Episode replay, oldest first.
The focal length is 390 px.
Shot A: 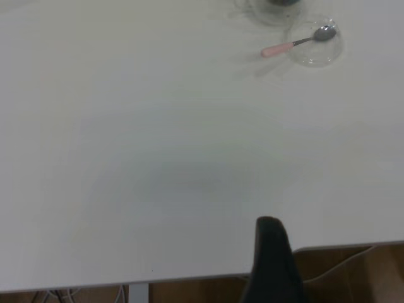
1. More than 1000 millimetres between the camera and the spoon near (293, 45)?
no
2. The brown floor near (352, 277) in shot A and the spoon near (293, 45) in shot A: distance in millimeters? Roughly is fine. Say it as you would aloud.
seven hundred eighty-two millimetres
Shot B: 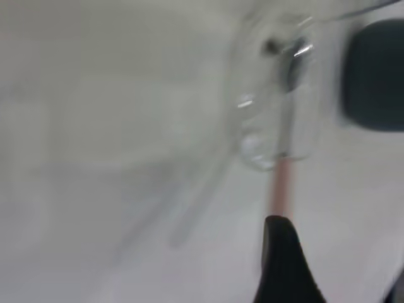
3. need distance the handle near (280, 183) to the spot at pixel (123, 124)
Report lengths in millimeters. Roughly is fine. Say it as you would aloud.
one hundred fifty-six millimetres
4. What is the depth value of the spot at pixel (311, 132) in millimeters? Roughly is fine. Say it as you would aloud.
three hundred eleven millimetres
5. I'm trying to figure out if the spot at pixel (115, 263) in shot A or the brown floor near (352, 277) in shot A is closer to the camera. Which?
the spot at pixel (115, 263) in shot A
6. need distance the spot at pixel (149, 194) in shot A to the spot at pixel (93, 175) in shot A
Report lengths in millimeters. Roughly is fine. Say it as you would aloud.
eighty millimetres
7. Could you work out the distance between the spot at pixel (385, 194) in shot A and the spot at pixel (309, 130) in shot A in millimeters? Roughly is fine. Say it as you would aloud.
one hundred twenty-three millimetres
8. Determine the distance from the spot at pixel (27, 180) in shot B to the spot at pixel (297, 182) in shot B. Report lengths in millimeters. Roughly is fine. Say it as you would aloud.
two hundred nineteen millimetres
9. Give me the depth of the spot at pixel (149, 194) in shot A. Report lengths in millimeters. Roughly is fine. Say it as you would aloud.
four hundred ninety millimetres
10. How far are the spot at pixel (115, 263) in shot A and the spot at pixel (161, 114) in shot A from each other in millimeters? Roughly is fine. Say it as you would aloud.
two hundred eight millimetres
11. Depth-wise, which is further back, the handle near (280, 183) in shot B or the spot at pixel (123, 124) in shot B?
the handle near (280, 183) in shot B
